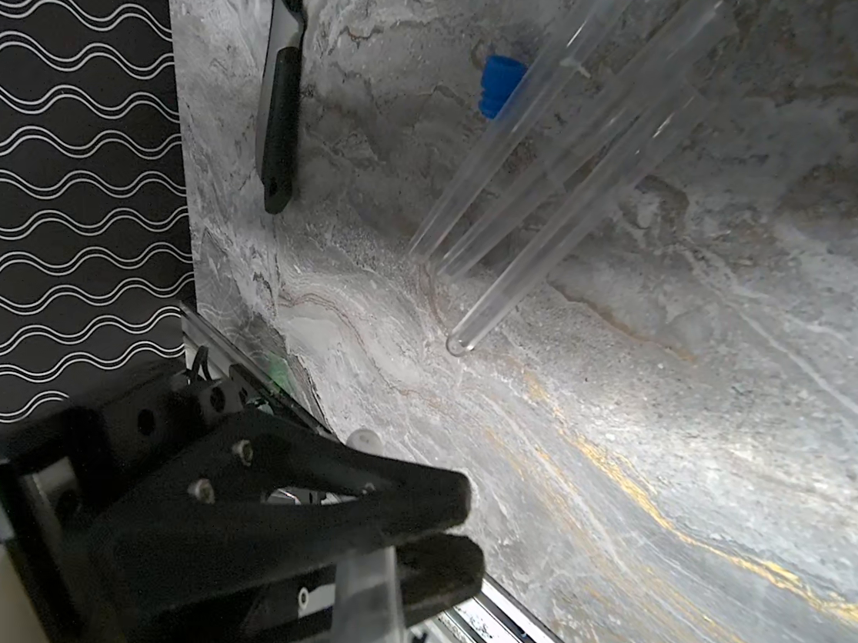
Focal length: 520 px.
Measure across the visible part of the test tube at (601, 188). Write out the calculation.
True size ≈ 15.0 cm
Opposite edges: (446, 344), (697, 92)
Apparent size = √((697 - 446)² + (344 - 92)²) = 356 px
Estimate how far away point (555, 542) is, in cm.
25.2
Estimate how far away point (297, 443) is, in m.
0.150
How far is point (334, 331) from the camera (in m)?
0.387
